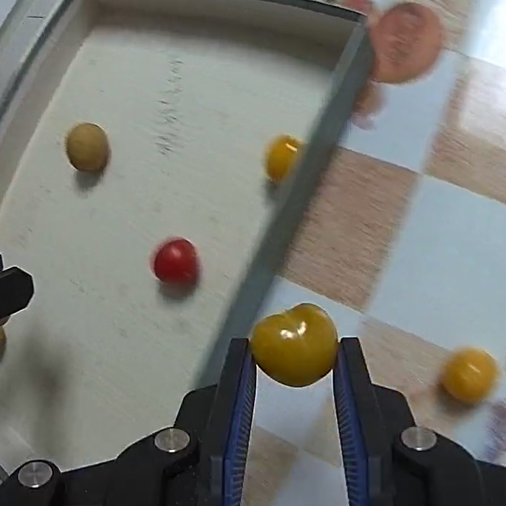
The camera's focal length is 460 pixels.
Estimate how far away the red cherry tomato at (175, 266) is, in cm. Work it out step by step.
True span ≈ 2.0 cm
Endpoints: (175, 238), (175, 284)
Span in the image = 284 - 238 = 46 px
Distance from the camera = focal length · true span / span in the image = 460 · 2.0 / 46 = 20.0 cm
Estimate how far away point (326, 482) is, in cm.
17.7
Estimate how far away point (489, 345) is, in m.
0.169
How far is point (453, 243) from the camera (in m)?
0.182
